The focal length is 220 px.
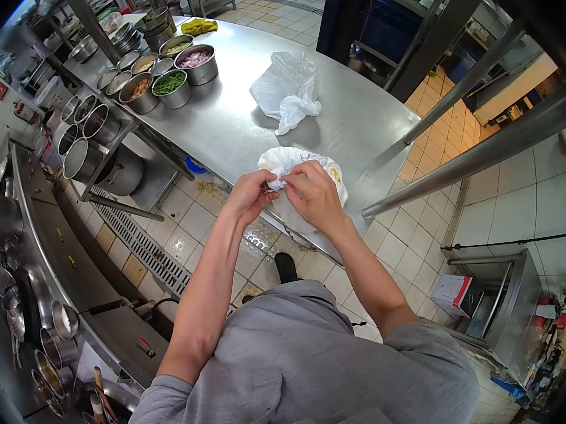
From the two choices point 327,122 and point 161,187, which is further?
point 161,187

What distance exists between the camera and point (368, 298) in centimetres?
35.4

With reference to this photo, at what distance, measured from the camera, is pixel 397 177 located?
1.908 feet

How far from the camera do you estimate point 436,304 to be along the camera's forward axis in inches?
49.97

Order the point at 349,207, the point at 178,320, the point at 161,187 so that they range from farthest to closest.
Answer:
the point at 161,187
the point at 349,207
the point at 178,320

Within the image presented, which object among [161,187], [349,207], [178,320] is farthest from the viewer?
[161,187]

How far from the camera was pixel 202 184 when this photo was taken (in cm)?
142.7

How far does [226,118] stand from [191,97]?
0.18 metres

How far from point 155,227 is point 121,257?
0.38 meters

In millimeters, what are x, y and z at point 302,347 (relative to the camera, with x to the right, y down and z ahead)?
(27, 168, 231)

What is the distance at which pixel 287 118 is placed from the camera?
533mm

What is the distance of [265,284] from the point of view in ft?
4.33

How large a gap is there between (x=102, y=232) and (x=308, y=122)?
173.7 centimetres

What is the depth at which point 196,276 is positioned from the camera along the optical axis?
12.75 inches

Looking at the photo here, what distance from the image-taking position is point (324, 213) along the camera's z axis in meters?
0.36

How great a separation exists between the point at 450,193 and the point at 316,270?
52.11 inches

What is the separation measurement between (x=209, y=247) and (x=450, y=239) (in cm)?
170.5

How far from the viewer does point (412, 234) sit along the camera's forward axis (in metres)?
1.39

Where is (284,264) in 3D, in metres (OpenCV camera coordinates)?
(0.011, 0.327, 1.335)

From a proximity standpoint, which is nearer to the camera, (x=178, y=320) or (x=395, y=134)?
(x=178, y=320)

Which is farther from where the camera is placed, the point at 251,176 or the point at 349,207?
the point at 349,207

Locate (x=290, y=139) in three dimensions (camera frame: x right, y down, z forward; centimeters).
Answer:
(2.3, -20.5, 58.6)

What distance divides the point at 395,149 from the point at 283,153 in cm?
37.1
